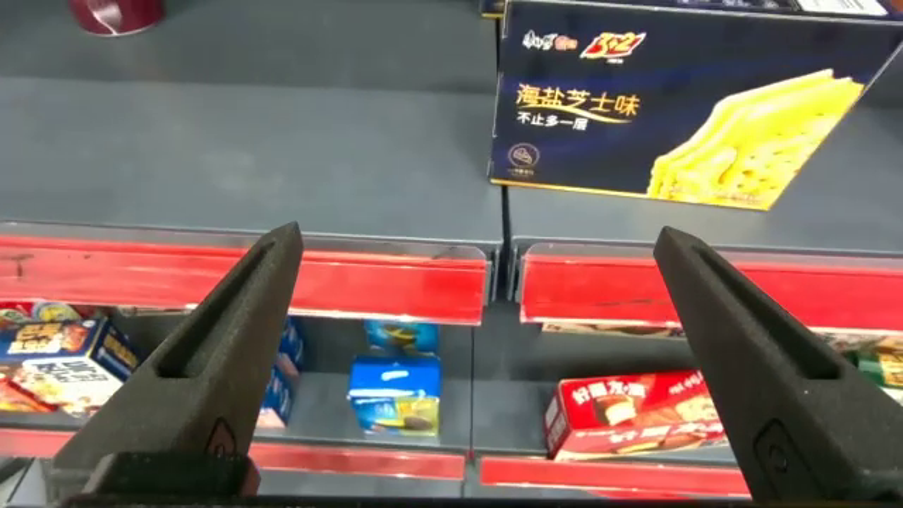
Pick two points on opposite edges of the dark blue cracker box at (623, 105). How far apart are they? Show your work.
Actual size ≈ 15.3 cm
Opposite edges: (497, 105), (852, 105)
Apparent size = 852 − 497 = 355 px
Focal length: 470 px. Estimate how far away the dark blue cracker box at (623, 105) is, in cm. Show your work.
Distance = focal length × actual size / apparent size = 470 × 15.3 / 355 = 20.3 cm
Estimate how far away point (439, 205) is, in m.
0.26
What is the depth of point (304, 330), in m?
0.61
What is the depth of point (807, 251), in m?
0.24
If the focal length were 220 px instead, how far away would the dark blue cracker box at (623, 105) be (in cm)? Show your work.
Distance = focal length × actual size / apparent size = 220 × 15.3 / 355 = 9.5 cm
